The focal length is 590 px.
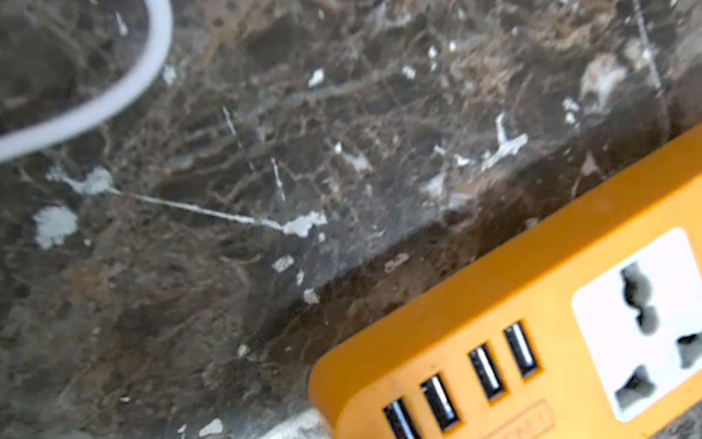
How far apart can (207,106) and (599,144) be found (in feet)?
0.35

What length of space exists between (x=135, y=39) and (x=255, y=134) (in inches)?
1.29

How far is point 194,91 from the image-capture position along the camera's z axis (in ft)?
0.46

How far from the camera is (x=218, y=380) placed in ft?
0.48

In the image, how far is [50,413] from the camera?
13.7cm

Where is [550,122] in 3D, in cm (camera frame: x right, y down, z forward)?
(5.6, -2.5, 16.2)

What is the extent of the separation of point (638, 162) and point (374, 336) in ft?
0.30

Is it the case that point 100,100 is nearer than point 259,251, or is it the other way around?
point 100,100

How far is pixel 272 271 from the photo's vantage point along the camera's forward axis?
0.15 m

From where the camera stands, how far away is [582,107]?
0.16 meters

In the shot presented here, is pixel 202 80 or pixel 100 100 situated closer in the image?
pixel 100 100

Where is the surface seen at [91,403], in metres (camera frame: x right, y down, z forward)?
(-0.060, 0.040, 0.139)

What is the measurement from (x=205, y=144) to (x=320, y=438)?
0.07 m

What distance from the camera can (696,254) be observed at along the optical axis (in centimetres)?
13.8

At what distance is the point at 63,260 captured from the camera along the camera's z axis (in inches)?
5.37

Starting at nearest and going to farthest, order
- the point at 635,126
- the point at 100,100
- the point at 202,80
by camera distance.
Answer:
the point at 100,100 < the point at 202,80 < the point at 635,126

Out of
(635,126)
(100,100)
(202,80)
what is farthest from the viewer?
(635,126)

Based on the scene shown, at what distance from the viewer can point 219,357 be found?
0.14 m

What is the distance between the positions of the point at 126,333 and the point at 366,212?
2.51 inches

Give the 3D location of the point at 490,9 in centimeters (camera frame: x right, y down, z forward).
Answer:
(3.7, -5.2, 15.6)

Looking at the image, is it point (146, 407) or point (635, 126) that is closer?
point (146, 407)

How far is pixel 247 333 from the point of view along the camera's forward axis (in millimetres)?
146

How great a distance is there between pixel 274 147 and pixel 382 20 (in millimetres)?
41
